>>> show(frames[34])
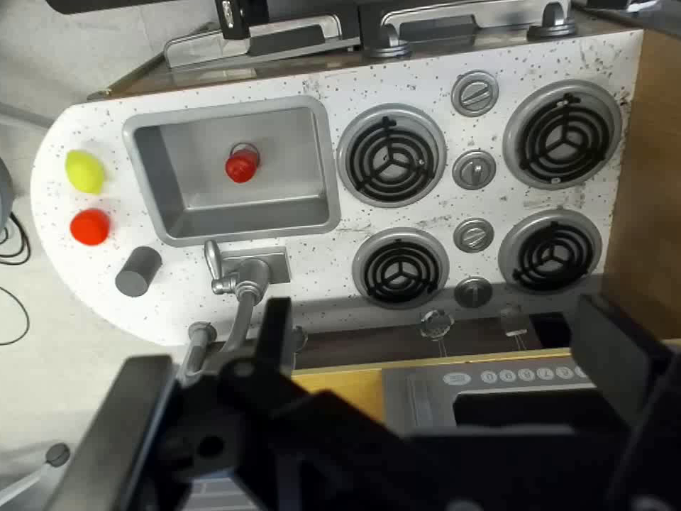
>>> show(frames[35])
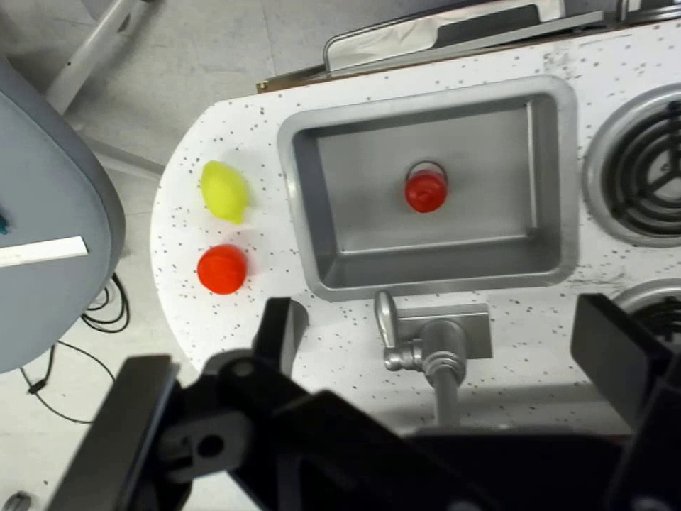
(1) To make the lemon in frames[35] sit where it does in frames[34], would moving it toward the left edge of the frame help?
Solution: Yes
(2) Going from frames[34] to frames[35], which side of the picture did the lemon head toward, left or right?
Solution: Right
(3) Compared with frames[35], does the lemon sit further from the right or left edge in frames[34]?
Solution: Right
